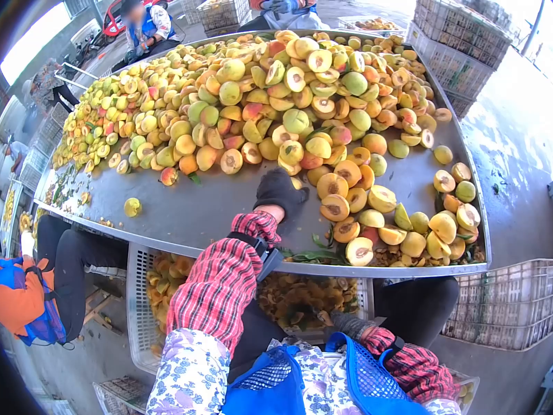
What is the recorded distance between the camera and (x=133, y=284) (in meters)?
0.624

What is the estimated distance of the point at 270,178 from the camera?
45.3 cm

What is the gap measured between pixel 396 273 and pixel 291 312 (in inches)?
13.91

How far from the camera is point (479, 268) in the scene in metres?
0.324

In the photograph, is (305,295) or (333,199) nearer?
(333,199)

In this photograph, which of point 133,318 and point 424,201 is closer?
point 424,201

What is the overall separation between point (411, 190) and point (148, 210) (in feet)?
2.441

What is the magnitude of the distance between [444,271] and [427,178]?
0.266 m

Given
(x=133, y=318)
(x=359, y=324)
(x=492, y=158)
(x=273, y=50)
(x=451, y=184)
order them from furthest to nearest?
(x=492, y=158) > (x=133, y=318) > (x=273, y=50) > (x=451, y=184) > (x=359, y=324)

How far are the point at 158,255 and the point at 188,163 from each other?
1.557 ft

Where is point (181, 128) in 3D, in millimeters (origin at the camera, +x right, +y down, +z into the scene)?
(-275, -223, 539)

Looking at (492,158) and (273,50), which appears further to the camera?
(492,158)

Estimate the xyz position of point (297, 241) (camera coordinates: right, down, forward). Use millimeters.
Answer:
(47, 76, 471)

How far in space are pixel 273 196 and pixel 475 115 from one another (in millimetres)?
1889

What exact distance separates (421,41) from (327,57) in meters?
0.814

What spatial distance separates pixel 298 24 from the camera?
93.5 centimetres

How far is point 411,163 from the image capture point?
50.6 centimetres

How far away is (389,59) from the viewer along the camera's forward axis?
0.603 meters

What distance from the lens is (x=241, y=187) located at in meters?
0.550

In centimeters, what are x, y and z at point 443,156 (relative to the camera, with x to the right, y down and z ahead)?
(48.7, -15.1, 46.8)

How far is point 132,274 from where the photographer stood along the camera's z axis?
2.083 ft

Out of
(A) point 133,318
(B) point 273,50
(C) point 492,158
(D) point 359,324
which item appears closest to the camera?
(D) point 359,324

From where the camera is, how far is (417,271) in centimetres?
35.2
